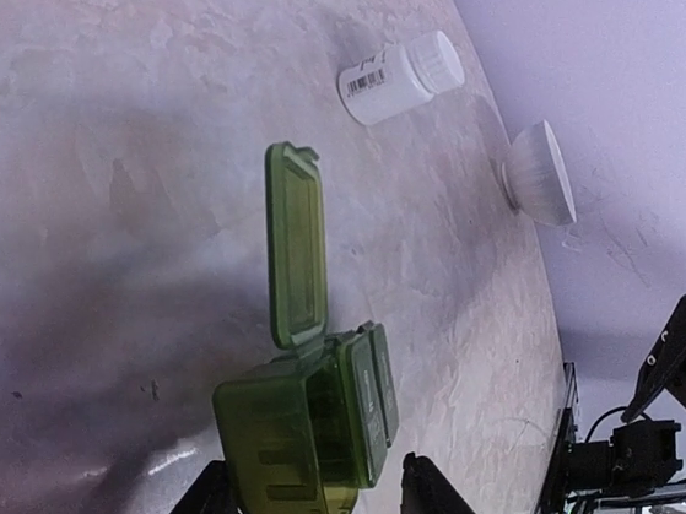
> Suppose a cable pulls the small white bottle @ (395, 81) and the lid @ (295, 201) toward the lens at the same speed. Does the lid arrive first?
yes
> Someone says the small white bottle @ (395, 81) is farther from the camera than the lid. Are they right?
yes
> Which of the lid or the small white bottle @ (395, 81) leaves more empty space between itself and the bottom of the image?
the small white bottle
